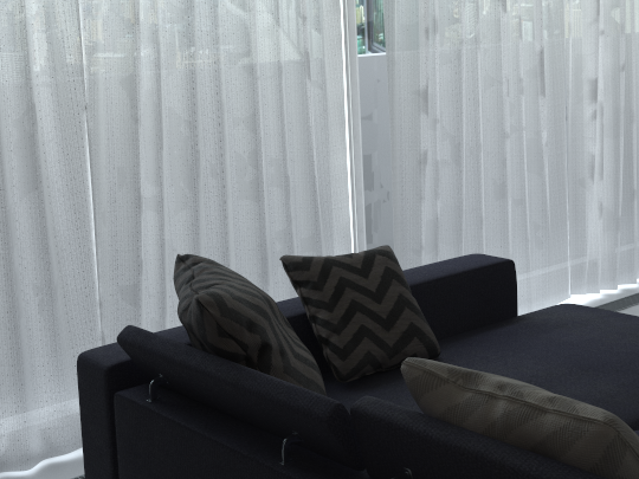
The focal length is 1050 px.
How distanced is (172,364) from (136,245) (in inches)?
39.9

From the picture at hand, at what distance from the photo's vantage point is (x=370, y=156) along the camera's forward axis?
4.35 metres

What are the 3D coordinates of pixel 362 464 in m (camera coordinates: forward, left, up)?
(2.14, -0.08, -0.44)

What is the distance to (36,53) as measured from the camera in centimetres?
316

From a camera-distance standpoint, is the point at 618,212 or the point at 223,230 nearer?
the point at 223,230

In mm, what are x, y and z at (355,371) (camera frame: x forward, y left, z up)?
(2994, -98, -368)

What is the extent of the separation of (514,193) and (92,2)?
86.2 inches

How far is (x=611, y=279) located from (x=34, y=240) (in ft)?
9.85

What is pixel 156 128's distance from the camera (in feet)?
11.3

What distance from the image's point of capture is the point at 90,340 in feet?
11.1

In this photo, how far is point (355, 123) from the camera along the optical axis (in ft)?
13.6

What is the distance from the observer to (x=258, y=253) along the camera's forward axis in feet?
12.4

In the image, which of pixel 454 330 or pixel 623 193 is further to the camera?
pixel 623 193

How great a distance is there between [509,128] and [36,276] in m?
2.19

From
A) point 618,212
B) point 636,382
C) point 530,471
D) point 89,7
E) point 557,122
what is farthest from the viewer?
point 618,212

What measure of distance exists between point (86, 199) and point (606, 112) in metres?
2.77

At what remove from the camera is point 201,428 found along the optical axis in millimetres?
2408

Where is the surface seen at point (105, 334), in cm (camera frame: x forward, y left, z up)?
(343, 70, -31)

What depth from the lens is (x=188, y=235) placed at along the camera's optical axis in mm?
3576

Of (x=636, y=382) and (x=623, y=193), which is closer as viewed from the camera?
(x=636, y=382)

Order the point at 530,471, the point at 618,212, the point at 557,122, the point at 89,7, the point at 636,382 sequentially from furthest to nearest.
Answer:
the point at 618,212, the point at 557,122, the point at 89,7, the point at 636,382, the point at 530,471

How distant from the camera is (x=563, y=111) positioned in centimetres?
479

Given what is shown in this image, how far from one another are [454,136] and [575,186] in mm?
894
